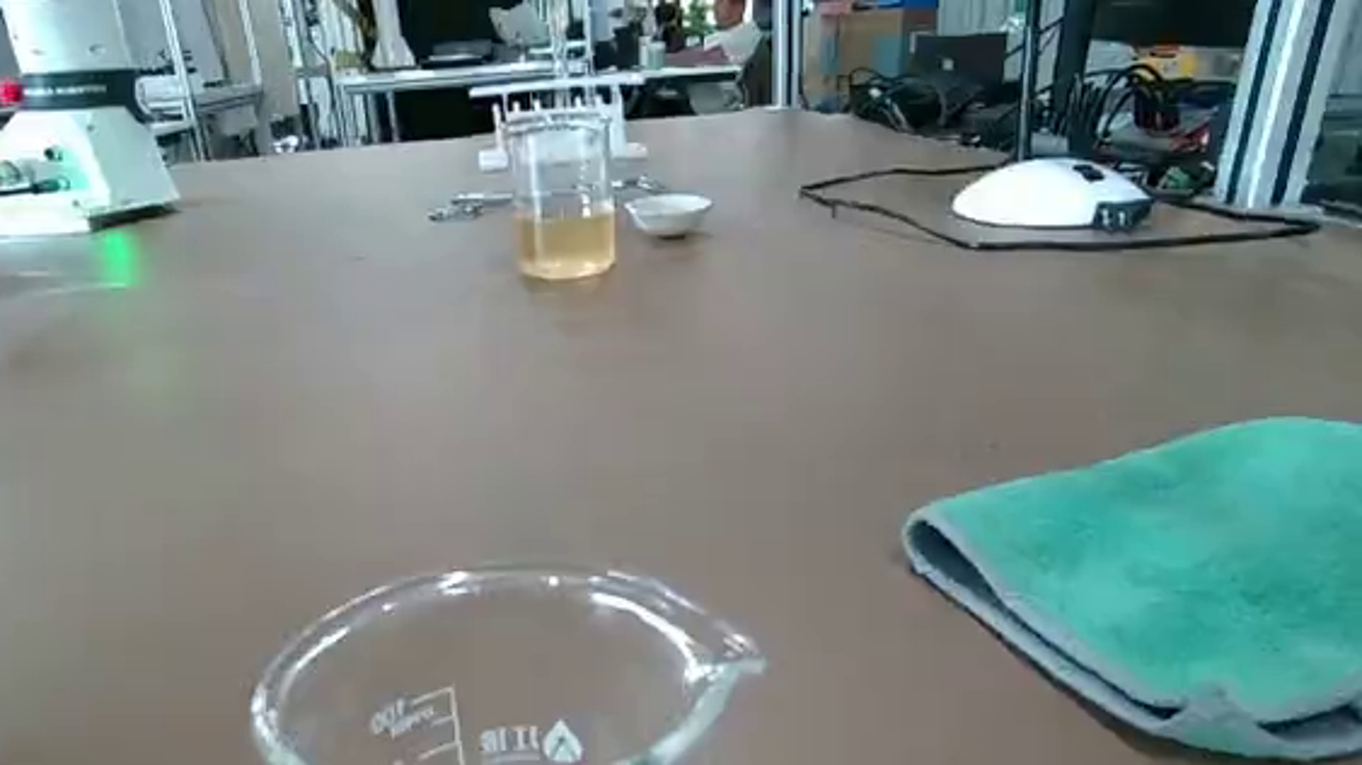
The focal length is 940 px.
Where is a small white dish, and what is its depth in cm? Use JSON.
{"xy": [664, 211], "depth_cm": 75.1}
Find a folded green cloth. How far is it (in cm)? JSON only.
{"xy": [1169, 560], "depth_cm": 24.9}
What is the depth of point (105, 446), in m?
0.42
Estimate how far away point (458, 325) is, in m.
0.56
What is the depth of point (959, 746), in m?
0.21
